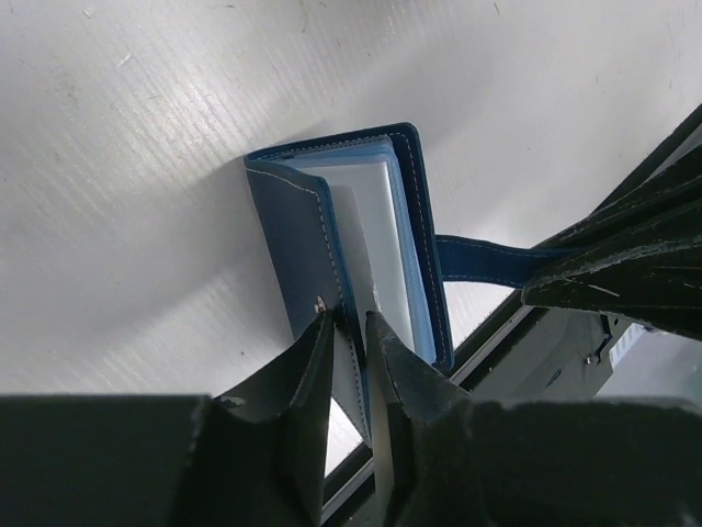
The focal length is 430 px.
Q: which is nearer, pixel x=284, y=78 or pixel x=698, y=281
(A) pixel x=284, y=78
(B) pixel x=698, y=281
A: B
Q: pixel x=501, y=170 further than 20cm from cam
(A) Yes
(B) No
A: A
Q: Tell me if pixel x=597, y=138 is farther away than pixel x=24, y=94.
(A) No
(B) Yes
A: B
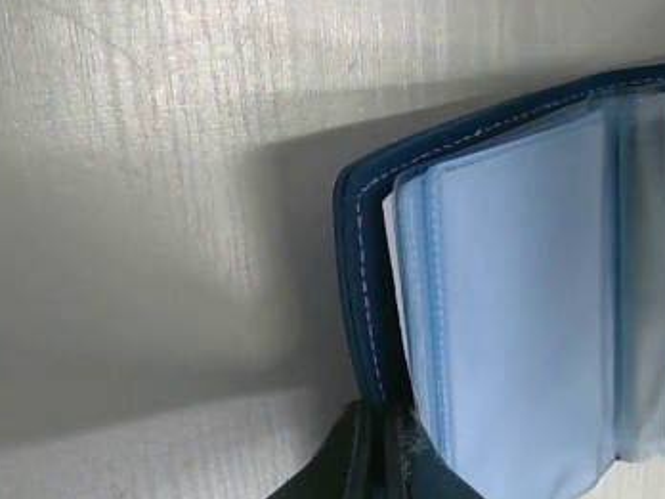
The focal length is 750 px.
Q: which is nearer, pixel x=237, y=389 or pixel x=71, y=209
(A) pixel x=237, y=389
(B) pixel x=71, y=209
A: B
Q: pixel x=622, y=60 further than 24cm from cam
(A) No
(B) Yes
A: A
